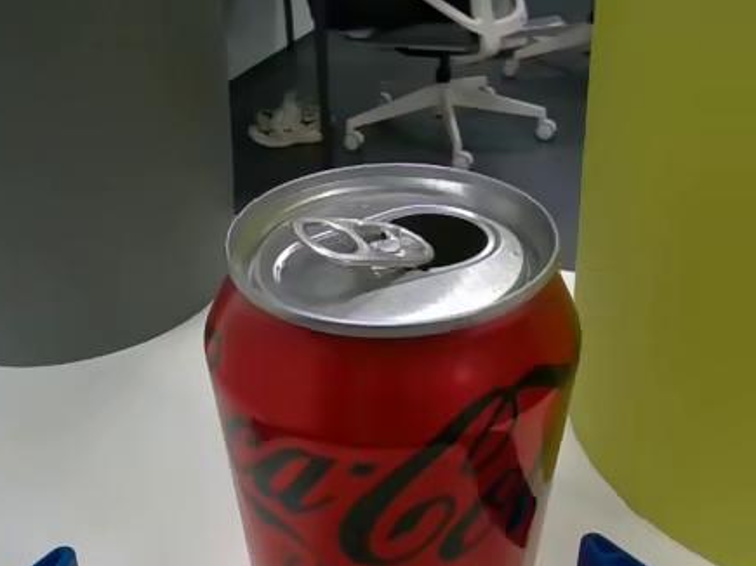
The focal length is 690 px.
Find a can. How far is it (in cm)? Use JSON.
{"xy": [391, 454], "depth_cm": 9.9}
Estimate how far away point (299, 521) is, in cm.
11.4
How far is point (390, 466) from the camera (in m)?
0.10
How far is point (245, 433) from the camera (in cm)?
11.1
